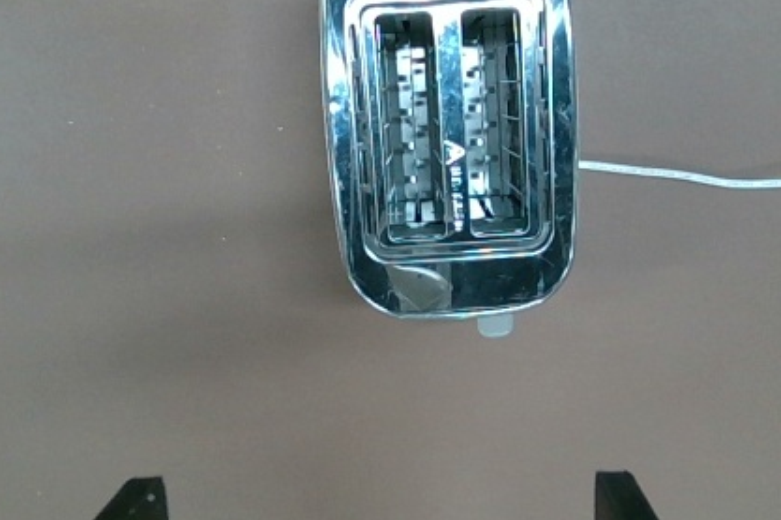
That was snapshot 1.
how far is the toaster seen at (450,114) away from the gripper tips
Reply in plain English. 31.0 centimeters, roughly.
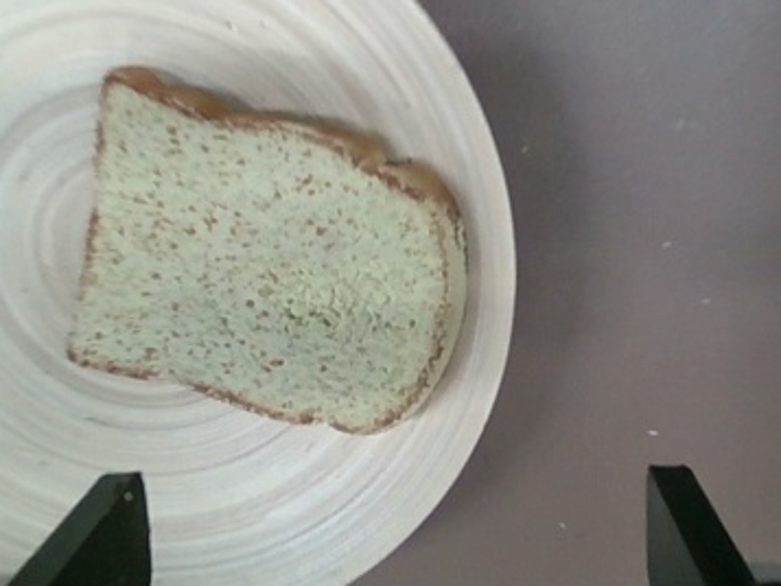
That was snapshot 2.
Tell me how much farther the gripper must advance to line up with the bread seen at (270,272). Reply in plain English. That'd be 14.7 centimeters.
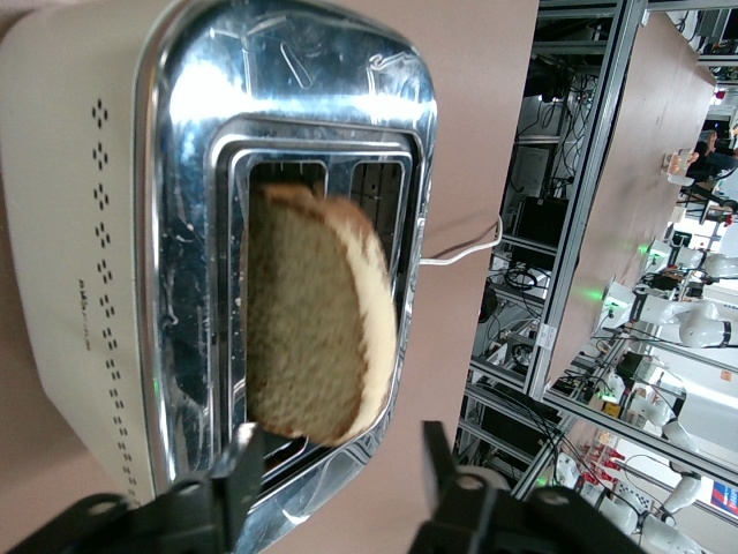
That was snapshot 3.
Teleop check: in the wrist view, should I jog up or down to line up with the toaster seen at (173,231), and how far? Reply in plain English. Moving 7.7 centimeters up aligns it.
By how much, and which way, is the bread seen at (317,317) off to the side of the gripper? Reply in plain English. Looks like 0.9 centimeters to the left.
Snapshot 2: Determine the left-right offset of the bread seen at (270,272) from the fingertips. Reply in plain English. 5.5 centimeters to the left.
